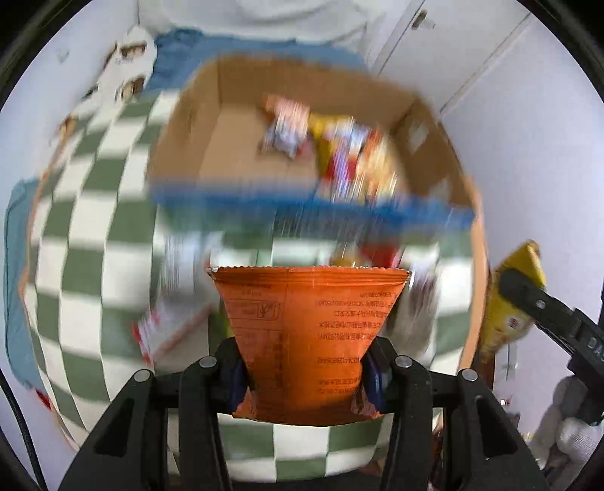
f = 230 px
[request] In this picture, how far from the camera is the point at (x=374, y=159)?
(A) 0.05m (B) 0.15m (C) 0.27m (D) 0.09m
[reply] C
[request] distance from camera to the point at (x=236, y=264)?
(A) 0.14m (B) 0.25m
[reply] B
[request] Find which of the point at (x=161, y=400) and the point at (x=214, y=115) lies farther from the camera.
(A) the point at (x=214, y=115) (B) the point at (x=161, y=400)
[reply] A
